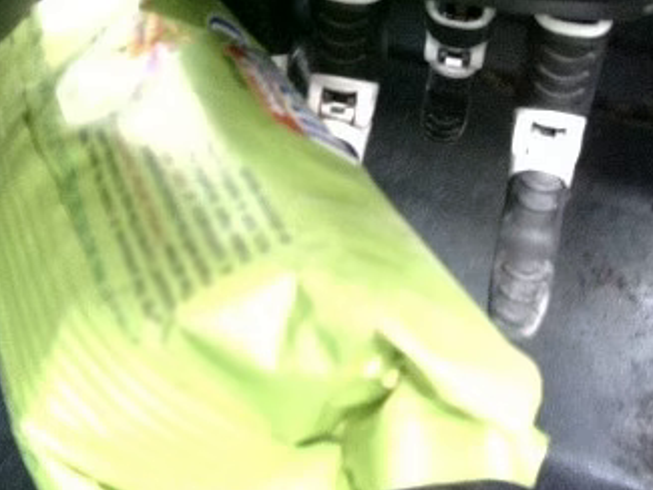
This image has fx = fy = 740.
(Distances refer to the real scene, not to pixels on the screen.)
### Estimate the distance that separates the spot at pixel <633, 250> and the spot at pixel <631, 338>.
approximately 4.1 centimetres

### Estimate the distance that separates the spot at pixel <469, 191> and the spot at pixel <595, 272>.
approximately 7.3 centimetres

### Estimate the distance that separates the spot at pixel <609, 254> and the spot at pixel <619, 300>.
approximately 2.2 centimetres

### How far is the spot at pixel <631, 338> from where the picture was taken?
approximately 31.4 centimetres

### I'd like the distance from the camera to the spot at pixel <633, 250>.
approximately 31.9 centimetres

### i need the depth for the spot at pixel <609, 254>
approximately 32.4 centimetres

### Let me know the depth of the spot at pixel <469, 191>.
approximately 35.3 centimetres

